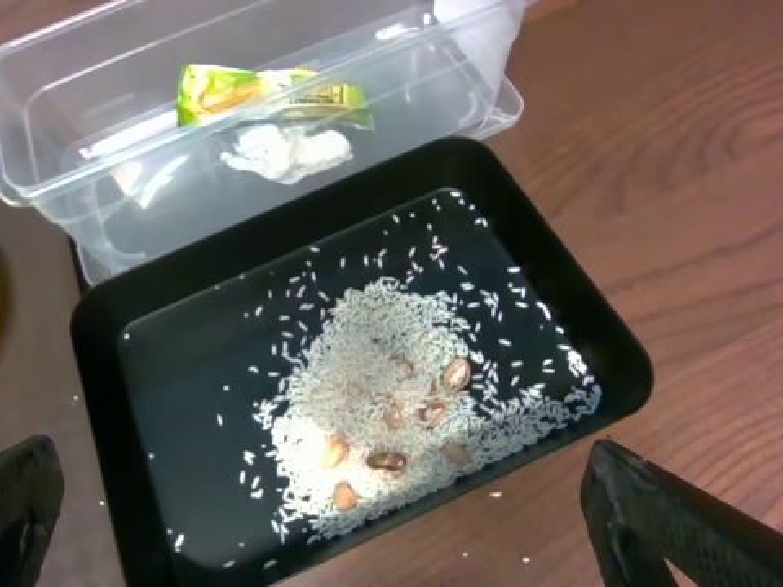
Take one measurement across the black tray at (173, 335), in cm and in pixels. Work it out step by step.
Actual span: about 27.1 cm
Opposite edges: (103, 469), (576, 264)
Span in the image = sqrt((576 - 103)^2 + (469 - 264)^2) = 516 px
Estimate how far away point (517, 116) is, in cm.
36.2
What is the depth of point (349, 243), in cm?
34.0
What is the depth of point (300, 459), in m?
0.287
